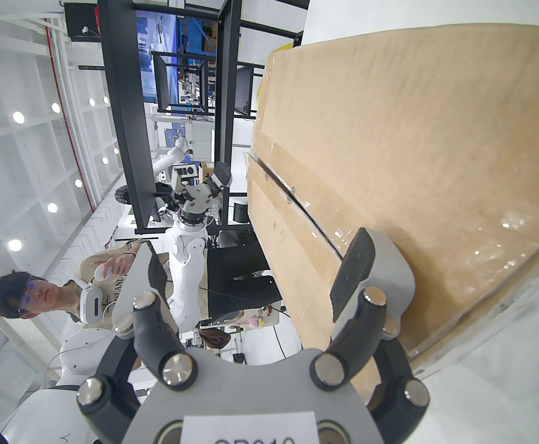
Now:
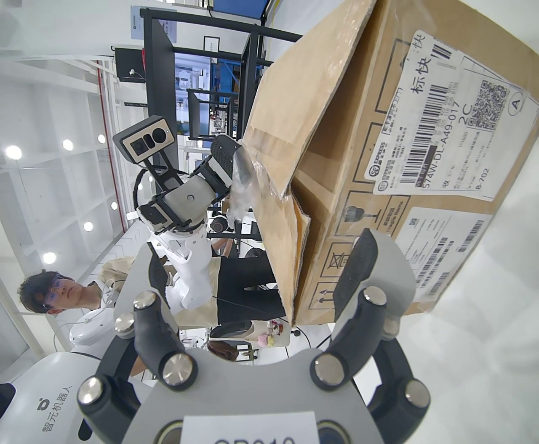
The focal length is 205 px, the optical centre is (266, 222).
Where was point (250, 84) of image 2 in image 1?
[232, 52]
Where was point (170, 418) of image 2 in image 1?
on the gripper
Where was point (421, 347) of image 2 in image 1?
[444, 385]
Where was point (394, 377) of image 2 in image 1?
on the gripper
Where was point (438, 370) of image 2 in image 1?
[461, 410]
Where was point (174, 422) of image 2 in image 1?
on the gripper
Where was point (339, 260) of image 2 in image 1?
hidden
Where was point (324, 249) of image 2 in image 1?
hidden
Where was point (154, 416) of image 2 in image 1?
on the gripper
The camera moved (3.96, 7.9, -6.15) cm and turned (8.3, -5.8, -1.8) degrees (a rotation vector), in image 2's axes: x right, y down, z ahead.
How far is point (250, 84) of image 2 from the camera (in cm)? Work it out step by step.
Match in image 1: (232, 52)
Lens distortion: too large to triangulate
Depth by eye ≈ 70.7 cm
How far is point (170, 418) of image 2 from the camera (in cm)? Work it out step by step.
Match in image 1: it moves with the camera, so can't triangulate
Depth by eye ≈ 4.9 cm
